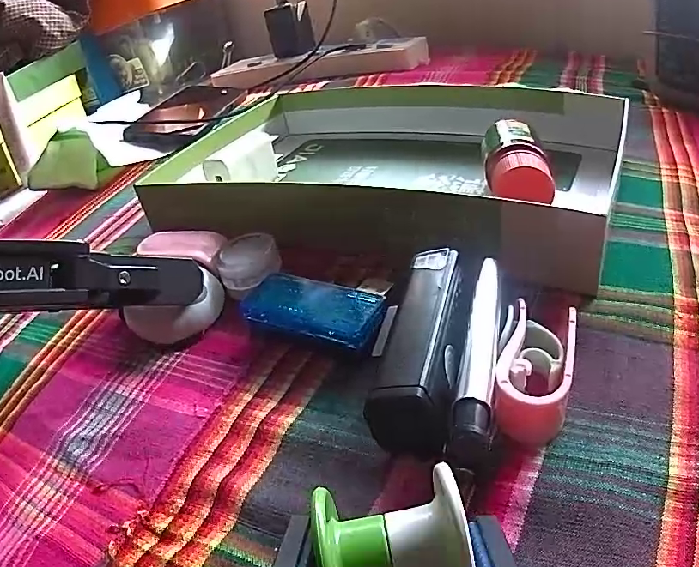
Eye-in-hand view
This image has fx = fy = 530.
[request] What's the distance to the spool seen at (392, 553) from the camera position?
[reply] About 0.094 m
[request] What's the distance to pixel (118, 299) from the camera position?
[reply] About 0.177 m
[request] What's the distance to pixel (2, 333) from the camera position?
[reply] About 0.265 m
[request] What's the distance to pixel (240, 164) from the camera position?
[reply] About 0.291 m
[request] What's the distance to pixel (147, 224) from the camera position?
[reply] About 0.320 m
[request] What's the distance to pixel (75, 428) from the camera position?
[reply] About 0.182 m
